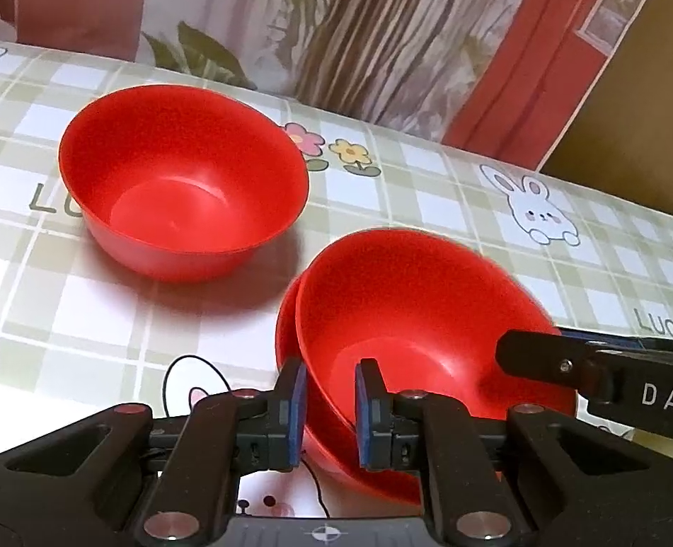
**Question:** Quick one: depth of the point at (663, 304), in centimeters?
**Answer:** I'd say 37.8 cm.

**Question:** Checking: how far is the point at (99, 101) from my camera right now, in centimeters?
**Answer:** The camera is 21.4 cm from the point at (99, 101).

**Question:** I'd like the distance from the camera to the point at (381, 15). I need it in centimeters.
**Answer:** Depth: 35.9 cm.

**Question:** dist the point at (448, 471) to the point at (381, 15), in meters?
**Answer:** Estimated: 0.361 m.

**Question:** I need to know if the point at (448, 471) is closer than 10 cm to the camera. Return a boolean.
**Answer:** true

